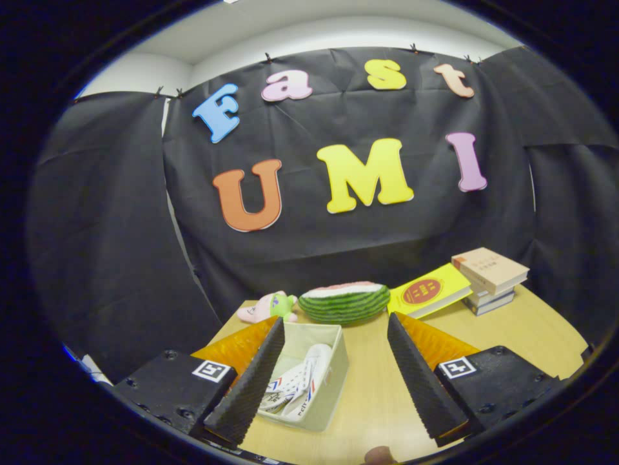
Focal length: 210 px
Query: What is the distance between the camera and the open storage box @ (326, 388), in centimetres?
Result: Estimated at 27 centimetres.
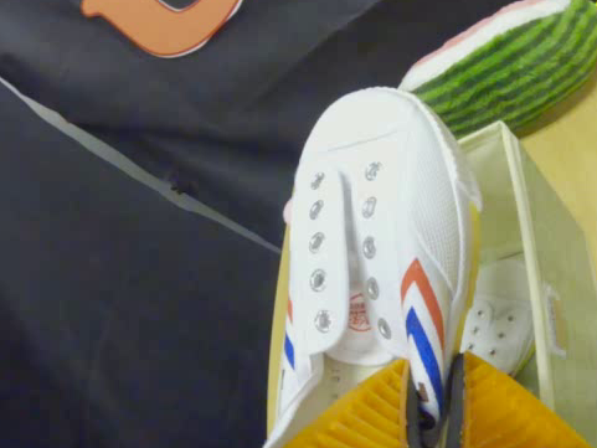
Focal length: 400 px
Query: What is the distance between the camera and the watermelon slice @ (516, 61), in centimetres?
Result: Estimated at 33 centimetres.
